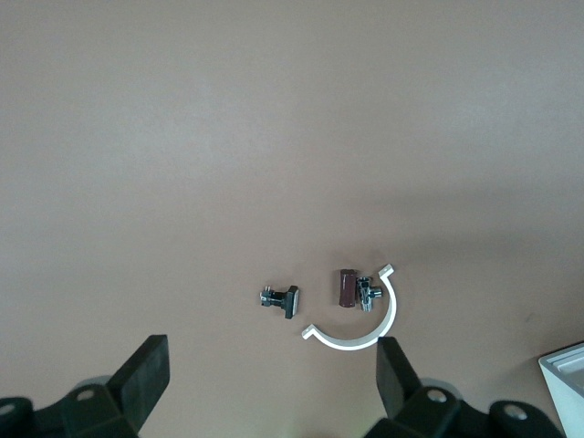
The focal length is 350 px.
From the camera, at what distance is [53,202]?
0.615 meters

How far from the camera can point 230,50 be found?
0.562 meters

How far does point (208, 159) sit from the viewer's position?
0.593m

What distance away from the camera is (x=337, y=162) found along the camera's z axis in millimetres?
588

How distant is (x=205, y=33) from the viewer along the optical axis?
558 millimetres

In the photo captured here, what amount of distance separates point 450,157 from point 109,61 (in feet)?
1.896

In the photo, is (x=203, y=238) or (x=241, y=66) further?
(x=203, y=238)

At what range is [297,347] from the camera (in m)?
0.648

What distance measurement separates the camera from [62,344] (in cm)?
66.3

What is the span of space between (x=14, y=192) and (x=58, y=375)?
35.5 cm

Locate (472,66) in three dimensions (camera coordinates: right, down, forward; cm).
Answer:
(28.0, -24.8, 55.4)

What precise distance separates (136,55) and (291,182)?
0.325m

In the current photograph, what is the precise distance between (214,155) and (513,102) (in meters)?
0.491

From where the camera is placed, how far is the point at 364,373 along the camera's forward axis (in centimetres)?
65.3

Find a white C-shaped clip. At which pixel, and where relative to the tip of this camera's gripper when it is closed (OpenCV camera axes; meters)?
[384, 327], offset (0.167, 0.120, 0.454)

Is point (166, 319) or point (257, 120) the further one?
point (166, 319)

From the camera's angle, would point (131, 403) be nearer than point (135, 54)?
Yes

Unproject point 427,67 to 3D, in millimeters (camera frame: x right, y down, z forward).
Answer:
(210, -247, 557)
